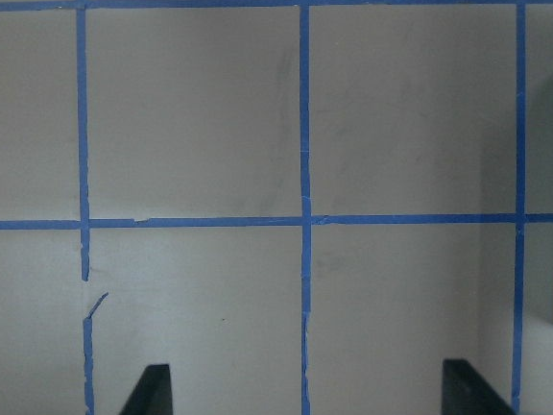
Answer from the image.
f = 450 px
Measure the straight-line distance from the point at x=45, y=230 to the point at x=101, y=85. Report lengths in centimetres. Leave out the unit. 17.2
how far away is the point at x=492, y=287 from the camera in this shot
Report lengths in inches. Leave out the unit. 19.8
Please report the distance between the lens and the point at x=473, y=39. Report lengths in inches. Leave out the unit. 19.3
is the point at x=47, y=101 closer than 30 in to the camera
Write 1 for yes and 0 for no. 1
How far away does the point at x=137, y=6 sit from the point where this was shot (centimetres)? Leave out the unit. 48.4
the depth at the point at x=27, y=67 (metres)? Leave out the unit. 0.485
